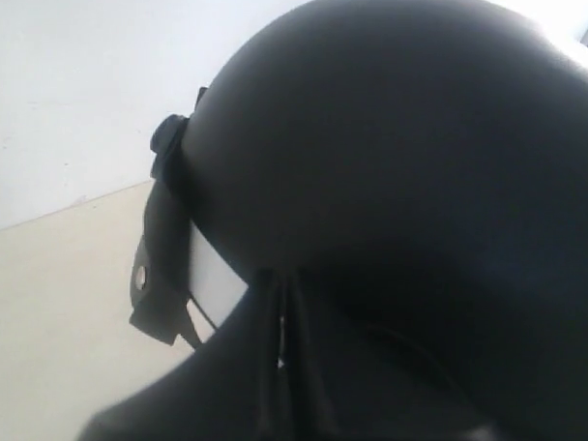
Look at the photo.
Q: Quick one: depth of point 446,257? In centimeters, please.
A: around 10.3 centimeters
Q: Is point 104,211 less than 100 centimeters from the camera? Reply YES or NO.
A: YES
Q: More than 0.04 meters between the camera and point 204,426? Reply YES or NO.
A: YES
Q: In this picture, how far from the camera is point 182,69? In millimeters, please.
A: around 613 millimeters
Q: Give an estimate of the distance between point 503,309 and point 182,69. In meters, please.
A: around 0.588 meters
